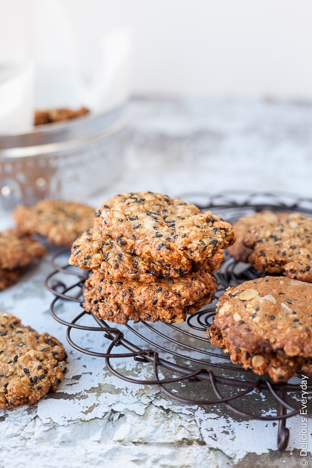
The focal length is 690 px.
**Question:** Whats the length of the golden brown cookie near <121, 259>
**Answer:** 2.9 inches

**Question:** I'd like the distance from the camera to the golden brown cookie near <121, 259>.
**Answer:** 13.4 inches

**Question:** For my lab report, what is the width of the stack of cookie near <150, 257>?
**Answer:** 3.2 inches

**Question:** The stack of cookie near <150, 257> — depth?
**Answer:** 13.3 inches

